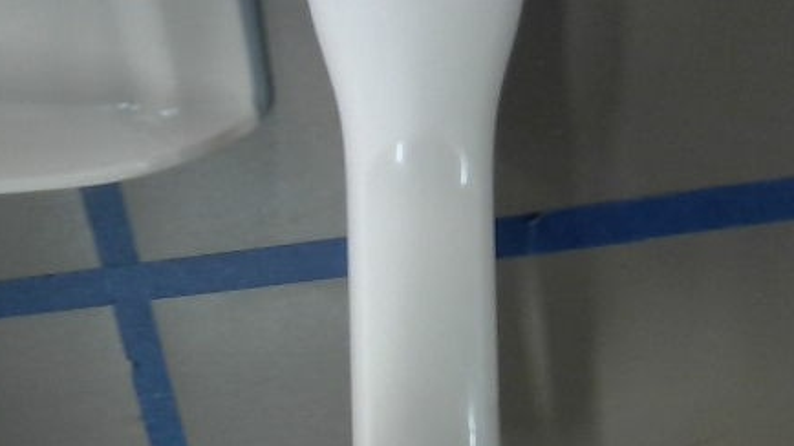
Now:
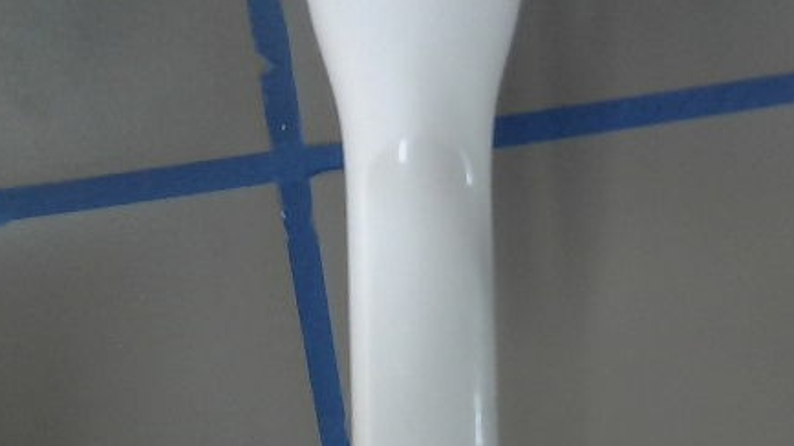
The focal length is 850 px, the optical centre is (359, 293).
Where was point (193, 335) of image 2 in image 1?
out of view
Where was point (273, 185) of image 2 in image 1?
out of view
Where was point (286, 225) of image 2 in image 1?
out of view
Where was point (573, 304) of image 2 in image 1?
out of view
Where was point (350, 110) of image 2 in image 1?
moved
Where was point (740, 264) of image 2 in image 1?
out of view
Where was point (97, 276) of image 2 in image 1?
out of view
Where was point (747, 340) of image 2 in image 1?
out of view
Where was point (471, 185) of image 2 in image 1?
moved
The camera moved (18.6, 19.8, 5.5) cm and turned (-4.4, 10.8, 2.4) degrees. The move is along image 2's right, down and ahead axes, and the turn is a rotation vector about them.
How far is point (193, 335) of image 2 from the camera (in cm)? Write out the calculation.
In image 1: out of view, so can't triangulate
Depth ≈ 27.3 cm
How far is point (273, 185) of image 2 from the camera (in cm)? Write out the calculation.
In image 1: out of view, so can't triangulate
Depth ≈ 25.5 cm
